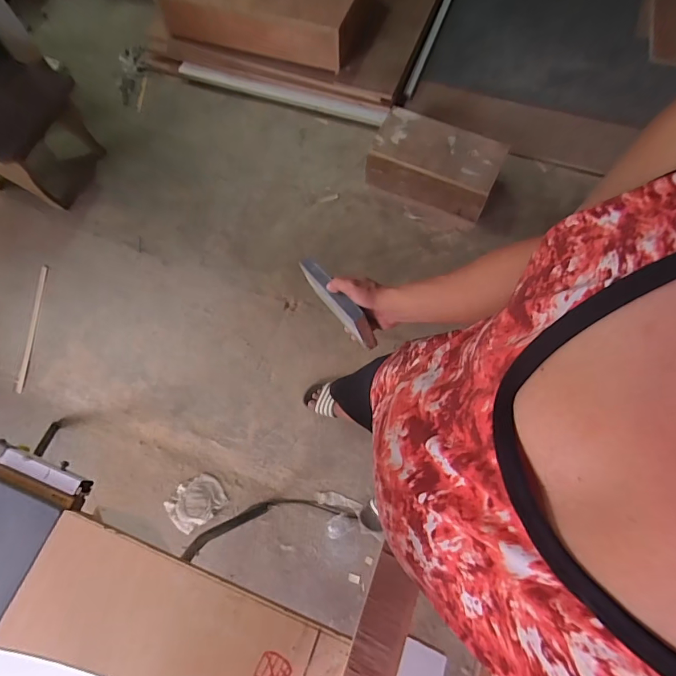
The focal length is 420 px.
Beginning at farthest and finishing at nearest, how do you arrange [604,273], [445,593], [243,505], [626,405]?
[243,505] → [445,593] → [604,273] → [626,405]

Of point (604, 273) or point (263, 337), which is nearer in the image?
point (604, 273)

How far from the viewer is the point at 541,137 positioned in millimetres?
1578

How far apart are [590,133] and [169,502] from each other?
199.2cm

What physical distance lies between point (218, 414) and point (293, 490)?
0.371 m

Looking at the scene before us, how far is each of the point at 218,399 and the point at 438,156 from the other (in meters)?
1.143

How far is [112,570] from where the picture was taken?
56.4cm

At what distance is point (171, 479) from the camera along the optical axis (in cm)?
143.6

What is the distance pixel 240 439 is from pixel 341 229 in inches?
34.62

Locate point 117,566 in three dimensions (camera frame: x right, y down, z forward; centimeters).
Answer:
(-29.8, 30.8, 56.6)

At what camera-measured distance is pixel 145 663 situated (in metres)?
0.519

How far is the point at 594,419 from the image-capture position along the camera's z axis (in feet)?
0.713

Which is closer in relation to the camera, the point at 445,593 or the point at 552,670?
the point at 552,670

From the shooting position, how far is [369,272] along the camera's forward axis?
1.533m

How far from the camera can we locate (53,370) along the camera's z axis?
1557mm

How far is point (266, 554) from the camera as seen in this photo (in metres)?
1.338

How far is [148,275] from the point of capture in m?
1.602

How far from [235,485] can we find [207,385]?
358mm

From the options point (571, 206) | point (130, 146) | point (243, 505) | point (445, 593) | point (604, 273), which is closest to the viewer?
point (604, 273)

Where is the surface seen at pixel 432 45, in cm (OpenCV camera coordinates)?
(38.1, -118.2, 169.6)

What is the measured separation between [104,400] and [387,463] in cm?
146.6

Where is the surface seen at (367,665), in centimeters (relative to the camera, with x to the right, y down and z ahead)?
(3.6, 40.0, 51.3)

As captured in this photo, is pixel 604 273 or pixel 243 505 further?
pixel 243 505
